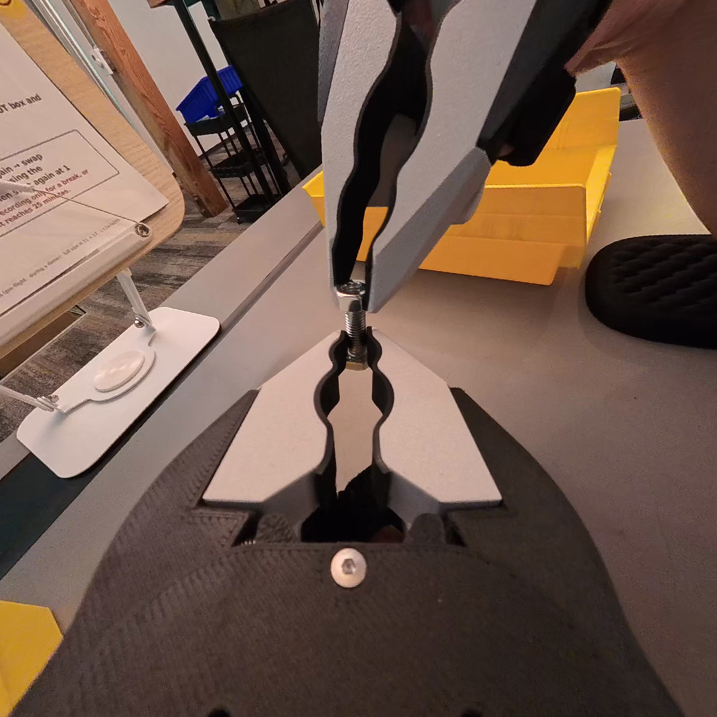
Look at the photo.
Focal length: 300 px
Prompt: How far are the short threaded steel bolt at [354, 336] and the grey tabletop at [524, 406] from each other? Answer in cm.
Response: approximately 16.5 centimeters

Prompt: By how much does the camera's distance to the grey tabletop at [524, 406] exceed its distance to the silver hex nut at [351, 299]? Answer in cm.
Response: approximately 10.5 centimeters

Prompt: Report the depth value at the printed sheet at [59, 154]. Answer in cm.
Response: approximately 25.1 centimeters

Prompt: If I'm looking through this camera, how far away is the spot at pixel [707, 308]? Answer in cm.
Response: approximately 22.3 centimeters

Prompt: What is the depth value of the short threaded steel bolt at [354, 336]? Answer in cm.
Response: approximately 13.9 centimeters

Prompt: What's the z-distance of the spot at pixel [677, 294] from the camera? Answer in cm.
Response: approximately 23.9 centimeters

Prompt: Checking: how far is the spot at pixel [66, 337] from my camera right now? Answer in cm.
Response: approximately 202.4 centimeters

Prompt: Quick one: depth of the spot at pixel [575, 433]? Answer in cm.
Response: approximately 20.9 centimeters

